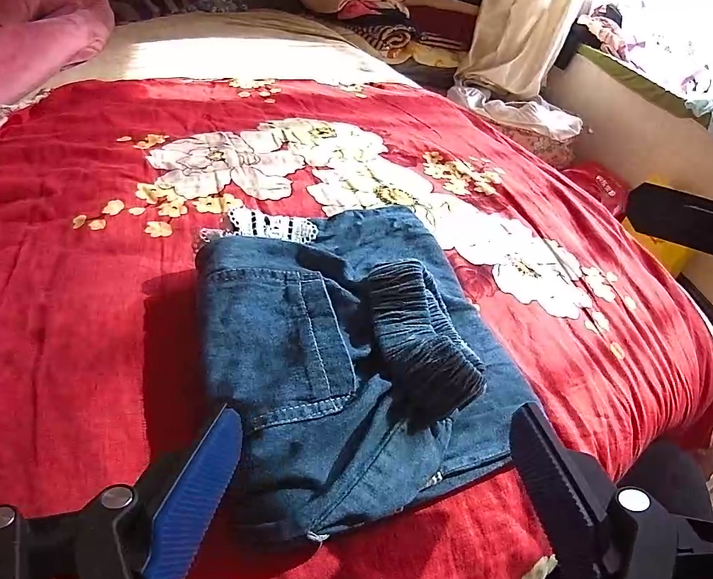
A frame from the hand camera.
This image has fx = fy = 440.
Measure how far point 37,263 and point 96,429 are from each other. Use centimetres. -> 16.4 cm
Tell me how far it is between point 636,154 and point 625,144. Use centimetres. -> 7.1 cm
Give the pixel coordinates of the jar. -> I don't see any jar in this image.
Find the real distance, not the image one, between point 206,264 and the red floral quilt near 20,311. Use centimetres. -> 14.7 cm
Find the blue denim pants. Give the pixel, then the depth in centimetres. -> 346,361, 20.1 cm
